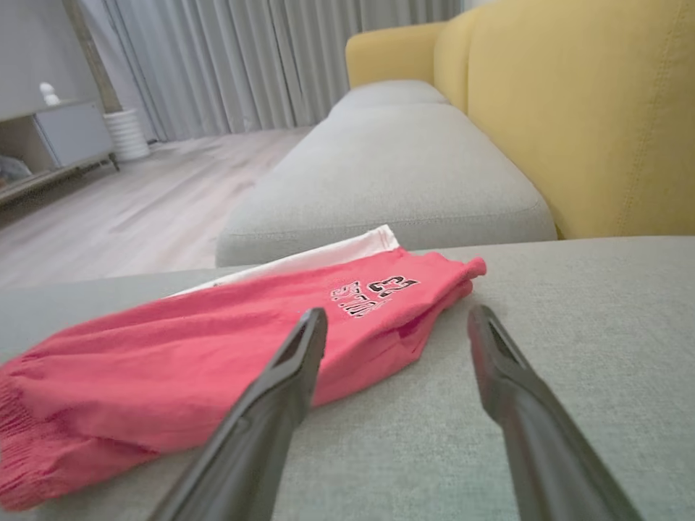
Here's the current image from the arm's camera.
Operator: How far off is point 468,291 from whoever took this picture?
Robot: It's about 10.5in away.
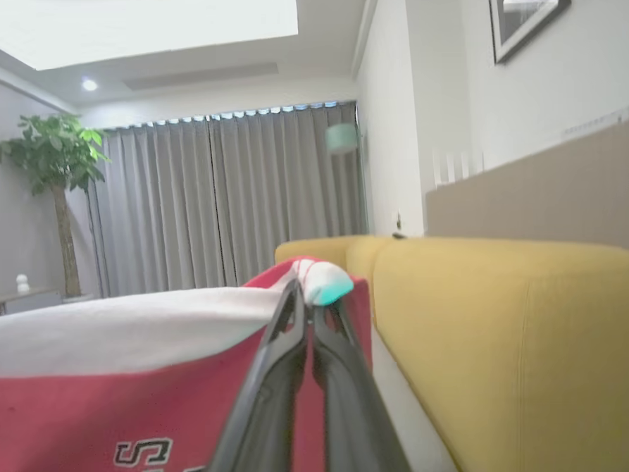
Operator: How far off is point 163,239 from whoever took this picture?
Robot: It's about 144.2in away.
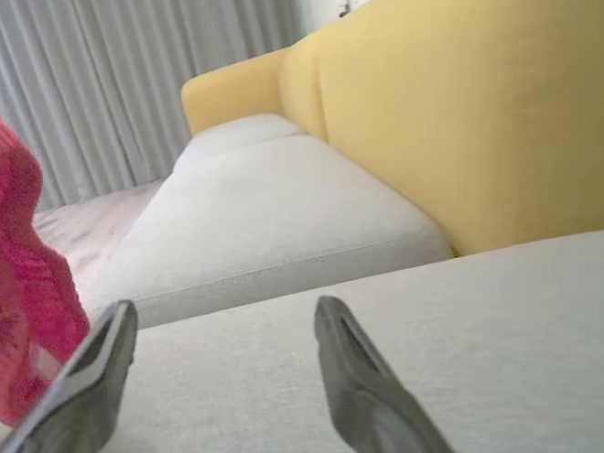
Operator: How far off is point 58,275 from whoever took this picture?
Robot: It's about 8.0in away.
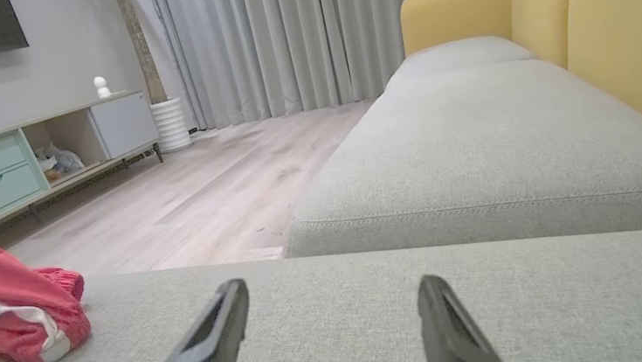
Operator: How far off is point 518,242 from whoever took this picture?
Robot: It's about 13.5in away.
